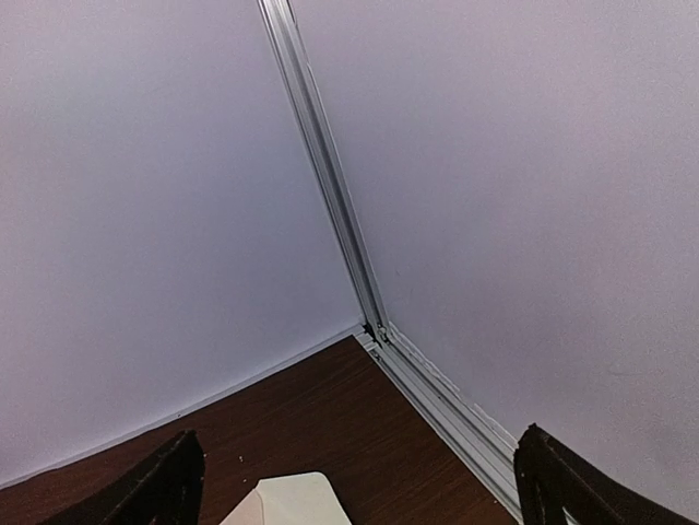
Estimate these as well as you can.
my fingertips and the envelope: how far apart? 12.3 inches
